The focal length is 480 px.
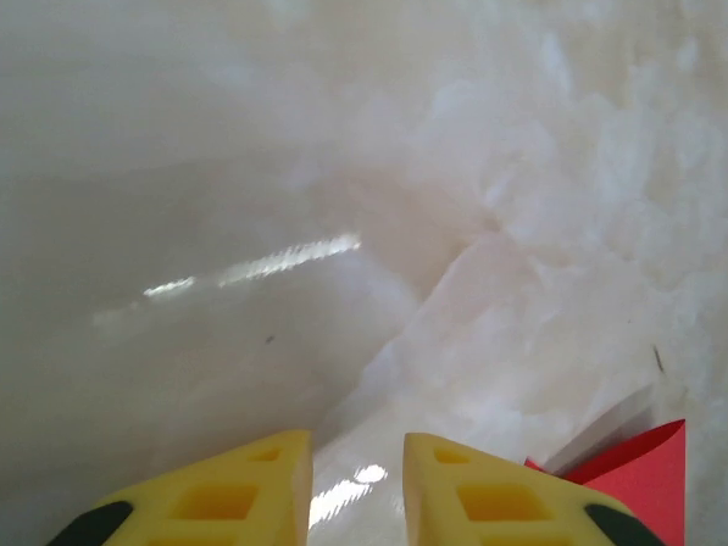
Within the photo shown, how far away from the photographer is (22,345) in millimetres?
68

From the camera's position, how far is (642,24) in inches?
6.17

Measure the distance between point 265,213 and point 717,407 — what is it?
220mm

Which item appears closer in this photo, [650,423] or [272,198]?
[272,198]

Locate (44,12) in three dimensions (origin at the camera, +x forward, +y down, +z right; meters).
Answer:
(0.067, -0.037, -0.046)

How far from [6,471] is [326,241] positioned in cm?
6.3

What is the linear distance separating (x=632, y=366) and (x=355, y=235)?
0.122 metres

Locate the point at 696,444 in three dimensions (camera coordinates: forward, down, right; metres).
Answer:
(0.198, 0.071, 0.138)

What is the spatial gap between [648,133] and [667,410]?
0.103 metres

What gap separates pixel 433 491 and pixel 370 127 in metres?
0.069

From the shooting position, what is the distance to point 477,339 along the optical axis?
0.121 metres

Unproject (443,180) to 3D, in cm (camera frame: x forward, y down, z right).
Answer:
(11.1, -2.1, 1.8)

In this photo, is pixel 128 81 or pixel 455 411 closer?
pixel 128 81

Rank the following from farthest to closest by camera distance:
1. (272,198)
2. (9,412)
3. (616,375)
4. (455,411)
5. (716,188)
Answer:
(716,188) → (616,375) → (455,411) → (272,198) → (9,412)

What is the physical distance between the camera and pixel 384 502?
0.351 feet

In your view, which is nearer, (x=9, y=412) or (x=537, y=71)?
(x=9, y=412)

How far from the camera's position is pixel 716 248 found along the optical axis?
7.79 inches

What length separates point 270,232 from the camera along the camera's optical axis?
0.088 metres

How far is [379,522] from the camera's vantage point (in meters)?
0.106

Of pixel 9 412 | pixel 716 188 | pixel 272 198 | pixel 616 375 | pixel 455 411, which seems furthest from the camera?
pixel 716 188

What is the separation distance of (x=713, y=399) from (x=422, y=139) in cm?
18.8

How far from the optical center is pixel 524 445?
13.4cm

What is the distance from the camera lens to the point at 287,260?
0.297ft
